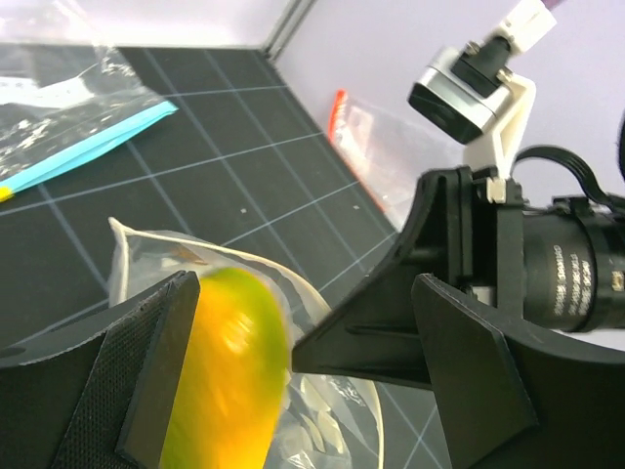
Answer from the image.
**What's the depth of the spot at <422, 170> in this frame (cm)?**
67.7

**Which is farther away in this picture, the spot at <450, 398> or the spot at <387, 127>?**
spot at <387, 127>

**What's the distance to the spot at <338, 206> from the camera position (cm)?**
60.1

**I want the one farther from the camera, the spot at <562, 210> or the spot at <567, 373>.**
spot at <562, 210>

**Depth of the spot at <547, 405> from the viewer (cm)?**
6.8

